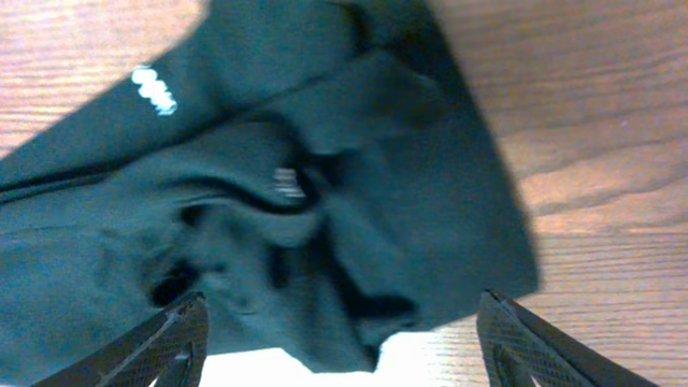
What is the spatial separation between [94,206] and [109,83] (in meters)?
0.09

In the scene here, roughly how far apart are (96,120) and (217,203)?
11.4 cm

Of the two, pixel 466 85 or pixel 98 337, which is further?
pixel 98 337

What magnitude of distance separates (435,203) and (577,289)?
0.312 feet

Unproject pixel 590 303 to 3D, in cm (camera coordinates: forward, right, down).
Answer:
(19.8, 14.3, 6.4)

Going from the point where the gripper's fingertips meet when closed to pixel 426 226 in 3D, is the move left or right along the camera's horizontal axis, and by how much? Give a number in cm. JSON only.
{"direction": "right", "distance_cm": 5.0}

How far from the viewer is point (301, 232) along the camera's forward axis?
206 mm

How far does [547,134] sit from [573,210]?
45 mm

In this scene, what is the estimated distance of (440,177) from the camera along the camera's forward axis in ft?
0.66

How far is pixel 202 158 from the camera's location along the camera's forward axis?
207 millimetres

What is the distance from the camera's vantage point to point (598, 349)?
7.82 inches

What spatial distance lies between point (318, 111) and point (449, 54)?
83 mm

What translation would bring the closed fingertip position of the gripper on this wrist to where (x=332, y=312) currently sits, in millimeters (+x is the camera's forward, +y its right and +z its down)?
(114, -5, 37)

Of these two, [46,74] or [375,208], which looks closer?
[375,208]

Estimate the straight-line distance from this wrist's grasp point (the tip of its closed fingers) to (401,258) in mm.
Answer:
115

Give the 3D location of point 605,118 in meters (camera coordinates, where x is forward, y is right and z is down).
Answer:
(0.190, 0.146, -0.040)

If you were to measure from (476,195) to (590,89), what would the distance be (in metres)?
0.08

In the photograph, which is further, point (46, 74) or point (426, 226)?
point (46, 74)

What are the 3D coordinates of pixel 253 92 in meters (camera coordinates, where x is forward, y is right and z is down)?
(0.216, -0.054, -0.061)

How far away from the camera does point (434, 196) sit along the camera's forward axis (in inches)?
7.92

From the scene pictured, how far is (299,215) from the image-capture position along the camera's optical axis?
0.20 metres

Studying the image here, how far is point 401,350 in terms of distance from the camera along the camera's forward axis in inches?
8.57

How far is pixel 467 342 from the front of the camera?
0.21 m

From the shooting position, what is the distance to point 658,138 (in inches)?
7.35

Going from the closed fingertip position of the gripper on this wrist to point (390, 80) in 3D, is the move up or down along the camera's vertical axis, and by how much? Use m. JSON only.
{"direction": "up", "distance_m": 0.098}
